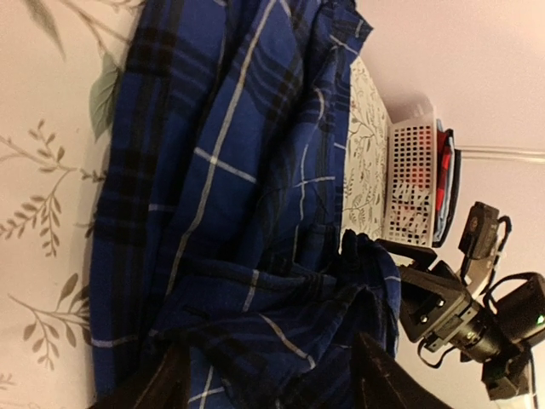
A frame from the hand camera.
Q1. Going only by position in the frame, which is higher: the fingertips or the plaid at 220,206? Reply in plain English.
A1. The plaid at 220,206 is higher in the frame.

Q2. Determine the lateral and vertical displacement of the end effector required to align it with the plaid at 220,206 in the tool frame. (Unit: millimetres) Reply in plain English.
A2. Shift 26 mm left and 21 mm up.

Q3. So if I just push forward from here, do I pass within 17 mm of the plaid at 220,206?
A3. no

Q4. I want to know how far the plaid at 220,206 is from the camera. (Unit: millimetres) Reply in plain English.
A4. Close to 148 mm.

